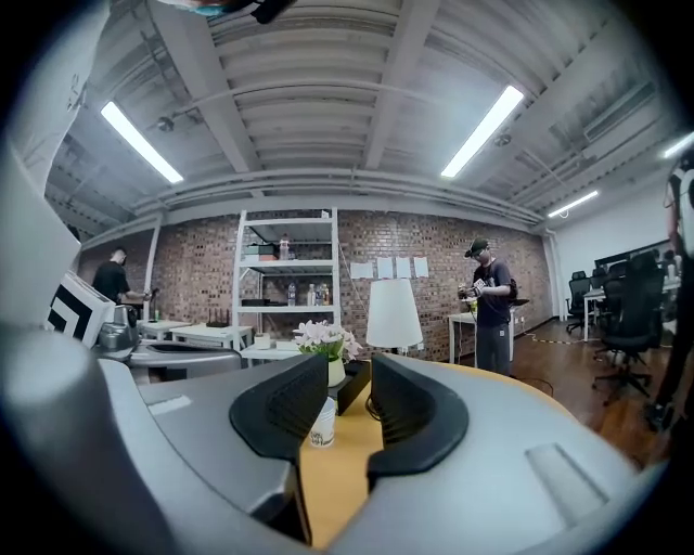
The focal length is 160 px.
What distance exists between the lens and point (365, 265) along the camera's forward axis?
2.148 metres

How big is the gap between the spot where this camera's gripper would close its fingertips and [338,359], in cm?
43.1

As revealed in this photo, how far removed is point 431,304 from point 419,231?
1095mm

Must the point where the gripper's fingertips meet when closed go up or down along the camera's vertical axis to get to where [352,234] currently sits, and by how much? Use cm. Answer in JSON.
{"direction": "up", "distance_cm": 58.4}

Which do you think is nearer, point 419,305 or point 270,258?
point 270,258

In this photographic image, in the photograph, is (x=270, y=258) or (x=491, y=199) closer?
(x=270, y=258)

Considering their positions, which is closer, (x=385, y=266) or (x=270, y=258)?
(x=270, y=258)

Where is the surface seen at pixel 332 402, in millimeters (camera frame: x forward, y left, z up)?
(309, 39, -290)

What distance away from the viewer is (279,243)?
2.022 m

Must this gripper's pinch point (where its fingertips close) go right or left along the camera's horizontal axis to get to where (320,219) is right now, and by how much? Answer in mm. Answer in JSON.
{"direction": "left", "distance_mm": 277}

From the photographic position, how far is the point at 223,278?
74.36 inches

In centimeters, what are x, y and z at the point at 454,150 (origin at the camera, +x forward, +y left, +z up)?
(169.9, -144.5, 169.9)

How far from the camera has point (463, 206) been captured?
8.311ft

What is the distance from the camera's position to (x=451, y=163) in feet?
4.450

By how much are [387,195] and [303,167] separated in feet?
4.426

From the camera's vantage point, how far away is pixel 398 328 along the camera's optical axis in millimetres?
378

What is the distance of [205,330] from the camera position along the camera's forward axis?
1.408 meters

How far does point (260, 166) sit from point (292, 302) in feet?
6.475

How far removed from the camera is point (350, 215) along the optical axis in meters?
2.252

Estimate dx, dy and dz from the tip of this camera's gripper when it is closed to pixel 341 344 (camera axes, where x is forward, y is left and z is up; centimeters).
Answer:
(36.5, 2.0, -16.2)

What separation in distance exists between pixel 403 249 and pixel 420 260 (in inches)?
11.44

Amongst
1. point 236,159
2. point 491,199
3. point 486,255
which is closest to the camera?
point 486,255

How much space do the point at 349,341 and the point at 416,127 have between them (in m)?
2.305

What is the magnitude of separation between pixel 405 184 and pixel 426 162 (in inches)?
21.18

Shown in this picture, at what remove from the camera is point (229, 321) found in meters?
1.807

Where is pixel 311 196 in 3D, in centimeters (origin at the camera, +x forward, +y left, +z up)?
(224.1, 56.0, 112.8)

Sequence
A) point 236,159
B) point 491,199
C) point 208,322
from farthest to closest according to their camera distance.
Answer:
point 491,199 → point 208,322 → point 236,159
